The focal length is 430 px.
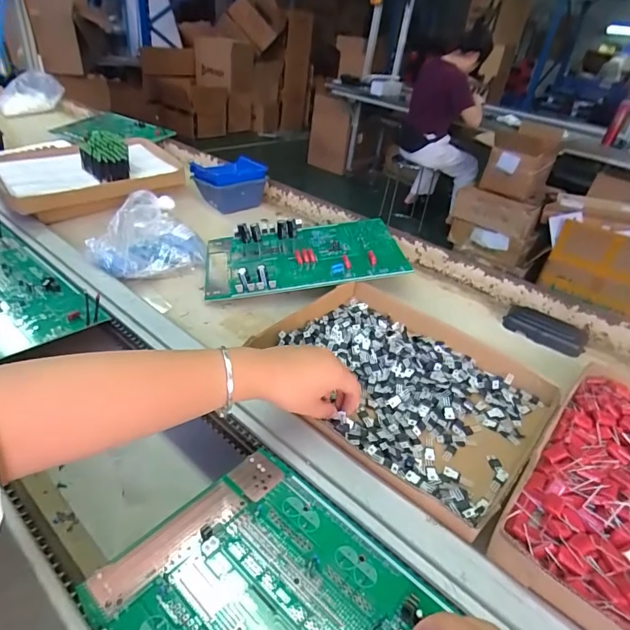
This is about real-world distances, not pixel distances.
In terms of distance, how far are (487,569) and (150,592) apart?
10.10 inches

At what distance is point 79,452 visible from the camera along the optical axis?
0.303 meters

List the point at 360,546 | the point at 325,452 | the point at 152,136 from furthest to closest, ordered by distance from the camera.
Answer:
the point at 152,136 → the point at 325,452 → the point at 360,546

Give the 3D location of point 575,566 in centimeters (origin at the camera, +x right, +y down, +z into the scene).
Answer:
(20.2, 19.5, 33.7)

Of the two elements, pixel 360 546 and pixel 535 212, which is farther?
pixel 535 212

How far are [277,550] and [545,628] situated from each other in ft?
0.665

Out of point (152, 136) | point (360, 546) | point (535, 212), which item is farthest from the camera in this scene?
point (535, 212)

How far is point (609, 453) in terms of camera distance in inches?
16.97

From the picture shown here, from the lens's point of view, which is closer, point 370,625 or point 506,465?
point 370,625

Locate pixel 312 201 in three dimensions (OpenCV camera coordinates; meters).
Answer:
(-0.006, -0.233, 0.886)

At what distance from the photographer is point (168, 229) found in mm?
733

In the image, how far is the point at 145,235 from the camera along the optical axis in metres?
0.717

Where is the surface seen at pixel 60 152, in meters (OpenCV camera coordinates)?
(-0.582, -0.370, 0.989)

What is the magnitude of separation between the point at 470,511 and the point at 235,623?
0.211 m

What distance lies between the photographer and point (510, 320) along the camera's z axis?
2.075ft

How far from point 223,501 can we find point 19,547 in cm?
14.9

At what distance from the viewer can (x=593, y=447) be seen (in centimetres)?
43.7

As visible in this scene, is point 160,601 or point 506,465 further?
point 506,465

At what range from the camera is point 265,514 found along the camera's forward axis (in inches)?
14.68

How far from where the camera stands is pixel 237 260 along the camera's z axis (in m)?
0.727

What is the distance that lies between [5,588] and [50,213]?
2.282ft

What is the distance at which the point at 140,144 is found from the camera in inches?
42.24

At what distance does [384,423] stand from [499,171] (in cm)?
245.2
